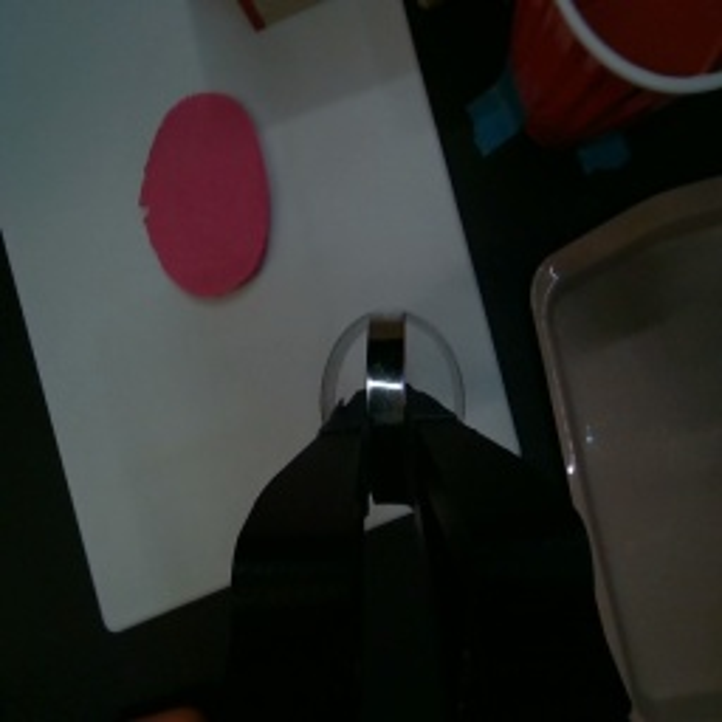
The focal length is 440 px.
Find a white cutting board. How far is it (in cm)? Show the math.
Pixel: (339, 170)
Opposite edges: (28, 324), (454, 213)
Size in the image = √((454 - 28)² + (324 - 213)²) = 440 px
Real size ≈ 27.3 cm
Distance from the camera = focal length · real size / size in the image = 440 · 27.3 / 440 = 27.3 cm
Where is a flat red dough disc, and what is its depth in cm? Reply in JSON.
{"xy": [207, 193], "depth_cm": 26.5}
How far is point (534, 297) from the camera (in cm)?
24.4
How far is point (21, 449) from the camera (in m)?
0.290
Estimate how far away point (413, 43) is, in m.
0.252
